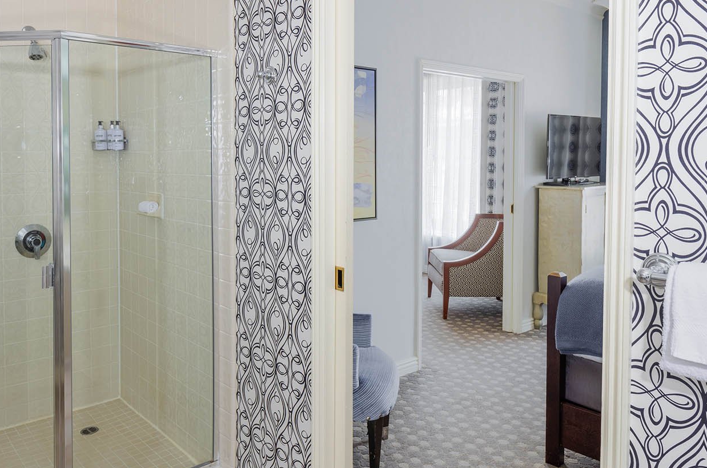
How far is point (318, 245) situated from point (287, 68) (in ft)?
1.96

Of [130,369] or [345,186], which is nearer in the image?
[345,186]

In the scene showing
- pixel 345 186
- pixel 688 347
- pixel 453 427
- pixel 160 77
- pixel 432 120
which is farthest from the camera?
pixel 432 120

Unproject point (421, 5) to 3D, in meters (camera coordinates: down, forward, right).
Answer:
(-1.37, 4.02, 0.40)

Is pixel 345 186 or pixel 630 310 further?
pixel 345 186

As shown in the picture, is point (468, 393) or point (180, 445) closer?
point (180, 445)

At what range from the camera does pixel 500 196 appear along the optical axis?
685cm

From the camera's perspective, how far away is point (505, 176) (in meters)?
5.26

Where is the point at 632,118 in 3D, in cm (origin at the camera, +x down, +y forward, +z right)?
(-22, 132, 53)

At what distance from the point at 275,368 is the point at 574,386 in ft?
4.32

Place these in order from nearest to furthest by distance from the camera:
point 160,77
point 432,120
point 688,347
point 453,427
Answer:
point 688,347
point 160,77
point 453,427
point 432,120

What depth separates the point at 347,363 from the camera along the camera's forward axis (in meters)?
2.09

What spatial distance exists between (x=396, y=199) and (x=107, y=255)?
193cm

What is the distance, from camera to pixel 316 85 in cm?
201

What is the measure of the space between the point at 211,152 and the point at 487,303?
434 centimetres

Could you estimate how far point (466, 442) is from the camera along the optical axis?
3.11 m

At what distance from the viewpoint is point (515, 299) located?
513cm

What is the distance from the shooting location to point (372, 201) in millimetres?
3788

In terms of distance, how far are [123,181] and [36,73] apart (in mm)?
513

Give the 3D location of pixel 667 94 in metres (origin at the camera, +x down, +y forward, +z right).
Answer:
(-0.26, 1.29, 0.58)

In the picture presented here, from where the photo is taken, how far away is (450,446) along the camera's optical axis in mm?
3072

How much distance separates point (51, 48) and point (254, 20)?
2.29 ft

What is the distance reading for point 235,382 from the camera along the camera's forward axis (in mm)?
2498
